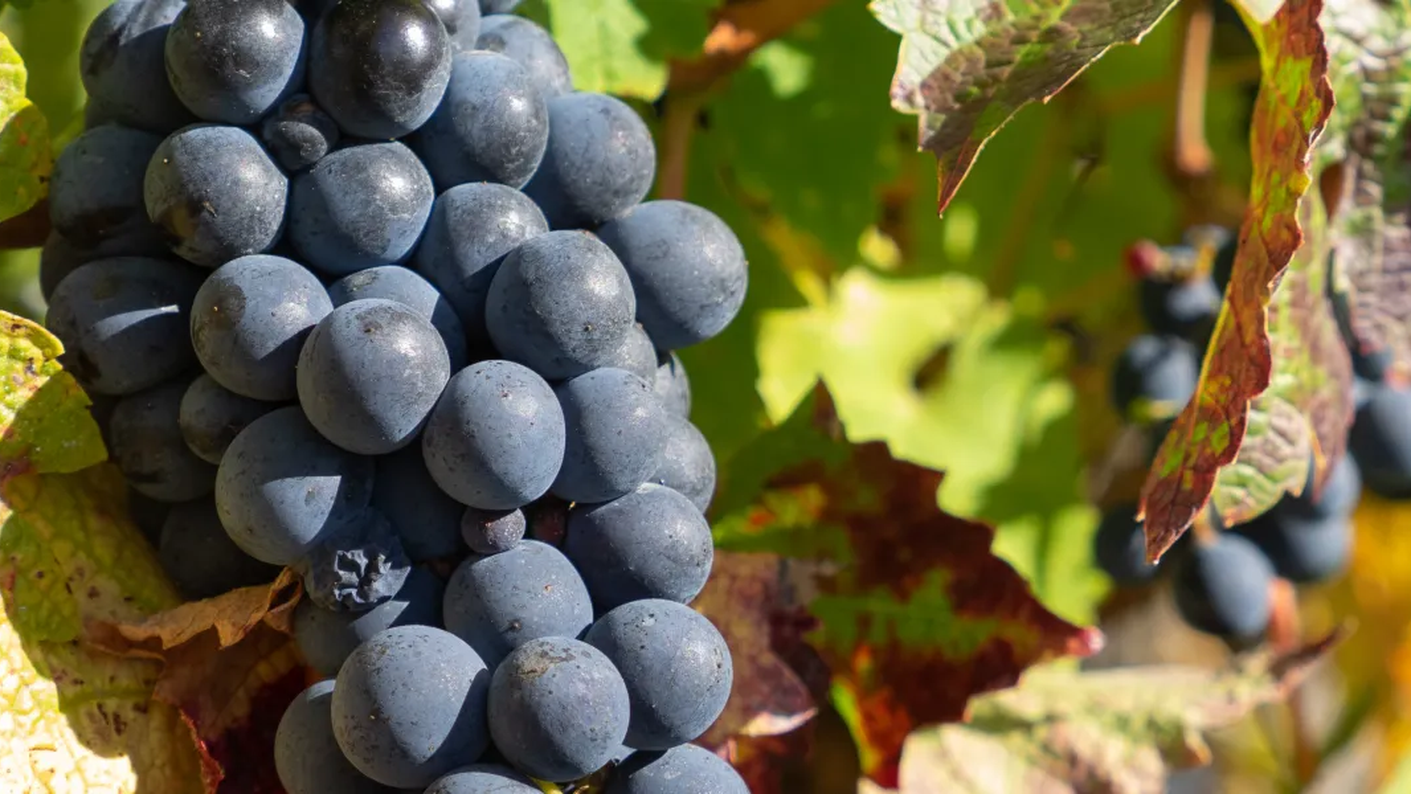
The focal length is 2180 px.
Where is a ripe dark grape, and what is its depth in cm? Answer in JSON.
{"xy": [514, 598], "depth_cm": 20.3}
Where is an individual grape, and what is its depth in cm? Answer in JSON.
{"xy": [126, 324], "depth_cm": 21.1}
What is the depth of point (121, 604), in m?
0.219
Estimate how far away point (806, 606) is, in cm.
26.1
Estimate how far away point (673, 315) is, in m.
0.221
